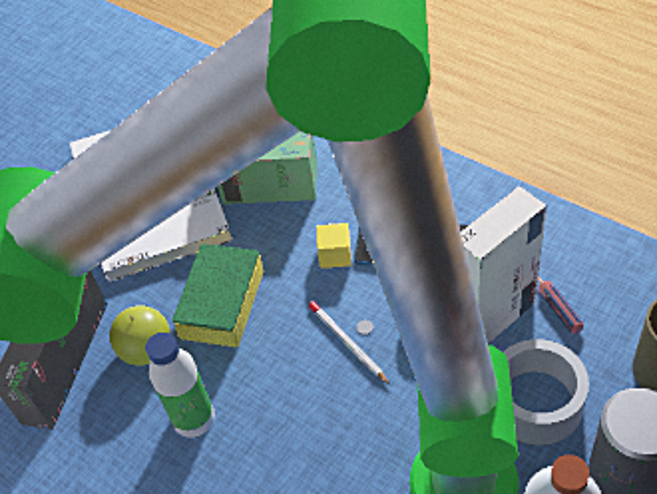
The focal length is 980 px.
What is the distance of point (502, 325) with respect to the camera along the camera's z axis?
3.551 feet

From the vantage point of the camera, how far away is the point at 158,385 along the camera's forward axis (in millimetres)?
971

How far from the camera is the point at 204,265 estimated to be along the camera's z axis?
3.745 feet

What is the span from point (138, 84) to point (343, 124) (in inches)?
37.54

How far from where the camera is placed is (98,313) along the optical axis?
1150 mm

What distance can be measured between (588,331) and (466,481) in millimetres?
282

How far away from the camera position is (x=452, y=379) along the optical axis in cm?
74.0

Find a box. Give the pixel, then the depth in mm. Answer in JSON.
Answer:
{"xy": [506, 259], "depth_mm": 984}

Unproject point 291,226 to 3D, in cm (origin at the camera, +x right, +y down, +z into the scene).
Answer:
(-4.5, -2.6, 121.7)

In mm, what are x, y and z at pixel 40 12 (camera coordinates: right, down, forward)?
(-442, -359, 1525)

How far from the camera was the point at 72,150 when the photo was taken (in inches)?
51.41

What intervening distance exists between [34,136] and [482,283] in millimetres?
702

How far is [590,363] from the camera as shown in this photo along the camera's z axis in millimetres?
1057

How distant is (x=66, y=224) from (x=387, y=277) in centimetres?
20.7

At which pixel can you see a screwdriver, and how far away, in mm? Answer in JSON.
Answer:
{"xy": [560, 307], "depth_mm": 1084}

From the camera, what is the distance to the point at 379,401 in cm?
105.5
